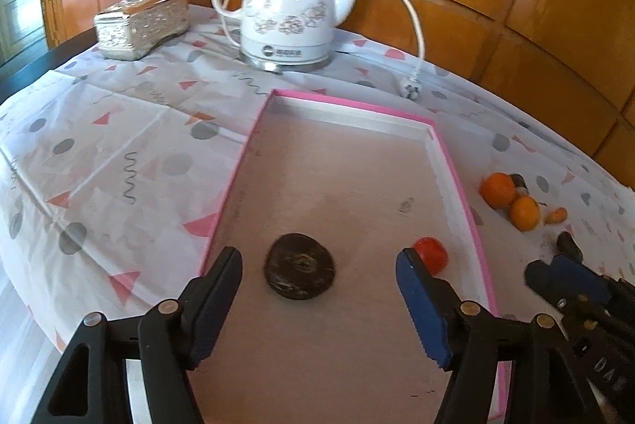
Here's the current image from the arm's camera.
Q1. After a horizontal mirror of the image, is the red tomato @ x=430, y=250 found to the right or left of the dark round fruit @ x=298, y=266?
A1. Left

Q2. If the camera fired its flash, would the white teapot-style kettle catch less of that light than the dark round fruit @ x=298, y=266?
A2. Yes

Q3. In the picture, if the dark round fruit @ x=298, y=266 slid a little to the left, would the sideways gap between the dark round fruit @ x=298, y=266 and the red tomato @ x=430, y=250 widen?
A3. Yes

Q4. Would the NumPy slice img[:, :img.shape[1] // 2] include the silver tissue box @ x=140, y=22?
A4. Yes

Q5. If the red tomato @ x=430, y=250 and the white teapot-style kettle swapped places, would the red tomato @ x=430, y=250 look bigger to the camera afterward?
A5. No

